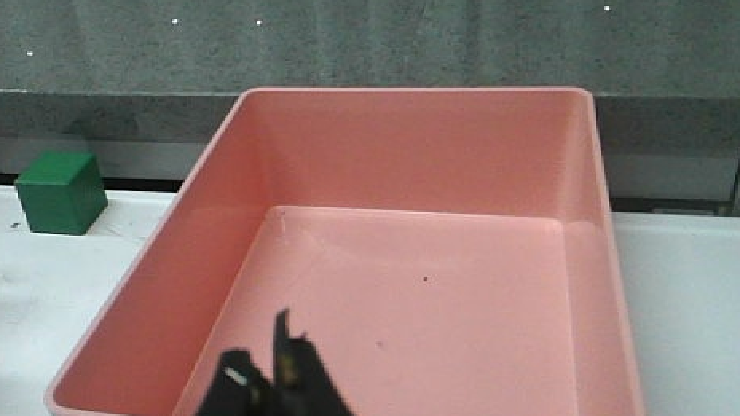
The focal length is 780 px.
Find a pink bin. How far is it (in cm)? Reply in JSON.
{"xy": [428, 225], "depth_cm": 57.7}
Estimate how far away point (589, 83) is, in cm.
54.7
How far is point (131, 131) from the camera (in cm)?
64.2
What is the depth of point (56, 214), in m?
0.62
